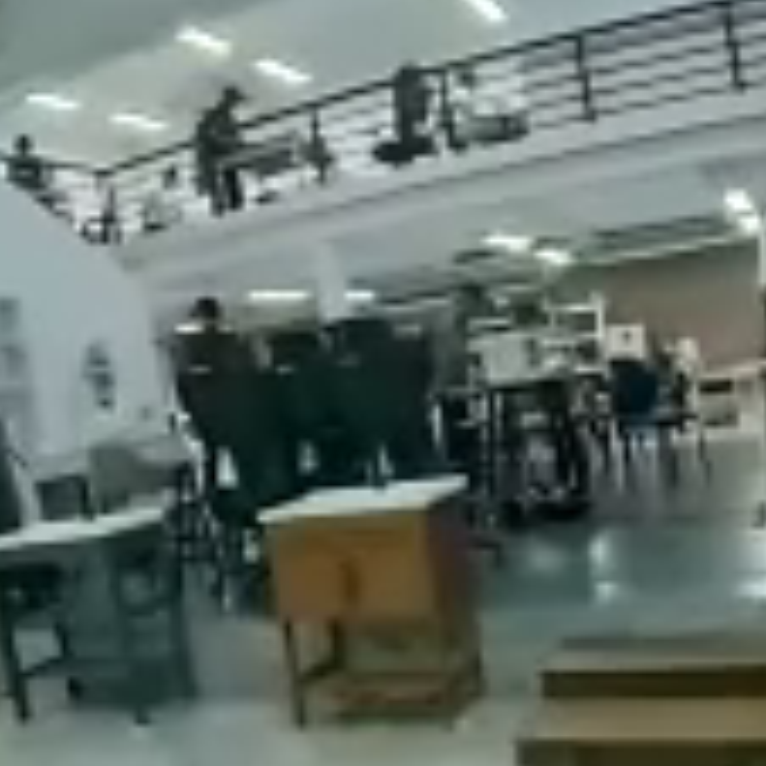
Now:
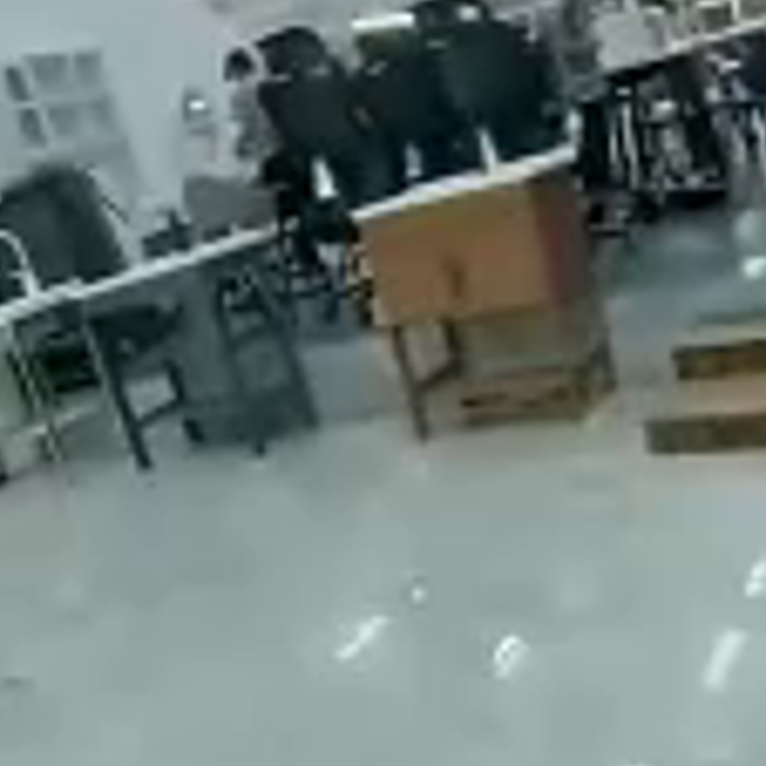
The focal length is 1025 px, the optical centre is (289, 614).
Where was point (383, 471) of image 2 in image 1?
[260, 755]
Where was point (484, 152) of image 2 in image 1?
[379, 466]
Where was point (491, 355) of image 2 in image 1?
[371, 655]
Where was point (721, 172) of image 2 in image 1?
[582, 487]
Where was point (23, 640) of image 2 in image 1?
out of view
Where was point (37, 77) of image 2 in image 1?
out of view
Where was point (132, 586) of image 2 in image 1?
out of view
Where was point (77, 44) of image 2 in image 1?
out of view
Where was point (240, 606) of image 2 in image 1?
out of view
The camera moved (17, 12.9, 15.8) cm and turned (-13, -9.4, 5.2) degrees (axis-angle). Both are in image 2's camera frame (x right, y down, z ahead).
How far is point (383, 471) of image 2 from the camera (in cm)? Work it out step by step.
Match in image 1: (260, 755)
Lens distortion: small
Corrected for the turn = (260, 755) rotated by (13, 9.4, -5.2) degrees = (432, 516)
Parallax in x = 432 - 383 = 49 px
Pixels from centre = 432 - 289 = 143 px
Depth = (focal length * move right - pixels from centre * move ahead) / parallax = (1025 * 17 - 143 * 15.8) / 49 = (17425 - 2259.4) / 49 = 15165.6 / 49 = 309.5 cm
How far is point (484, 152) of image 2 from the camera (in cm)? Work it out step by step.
Match in image 1: (379, 466)
Lens distortion: too large to triangulate
Depth by eye: about 347.3 cm
